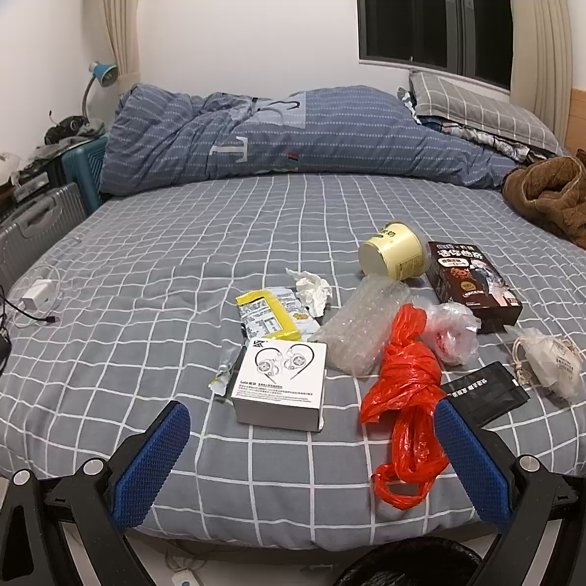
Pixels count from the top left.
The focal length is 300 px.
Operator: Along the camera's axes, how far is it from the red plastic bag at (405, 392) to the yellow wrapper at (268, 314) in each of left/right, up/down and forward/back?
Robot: Left: 123 millimeters, up: 65 millimeters, forward: 112 millimeters.
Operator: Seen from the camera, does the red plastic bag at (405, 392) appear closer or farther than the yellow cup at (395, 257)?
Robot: Closer.
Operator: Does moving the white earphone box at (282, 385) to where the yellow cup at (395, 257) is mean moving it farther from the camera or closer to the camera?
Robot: Farther.
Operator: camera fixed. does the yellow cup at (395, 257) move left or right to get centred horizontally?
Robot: Left.
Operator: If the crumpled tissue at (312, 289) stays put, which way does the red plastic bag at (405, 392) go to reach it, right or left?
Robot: Left.
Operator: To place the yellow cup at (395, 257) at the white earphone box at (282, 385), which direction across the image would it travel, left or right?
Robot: Left.
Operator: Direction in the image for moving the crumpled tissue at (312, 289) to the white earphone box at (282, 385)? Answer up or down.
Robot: Down.
